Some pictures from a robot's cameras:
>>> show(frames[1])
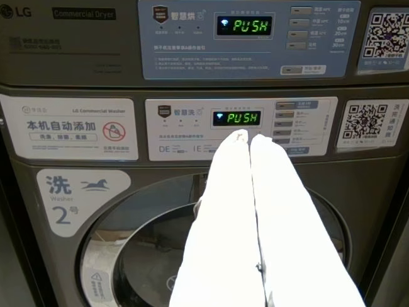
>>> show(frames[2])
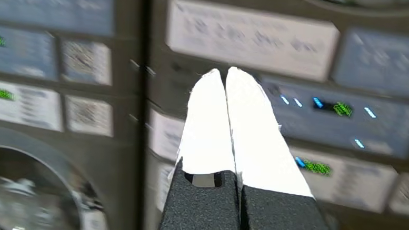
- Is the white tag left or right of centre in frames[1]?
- Left
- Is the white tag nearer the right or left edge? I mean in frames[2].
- Right
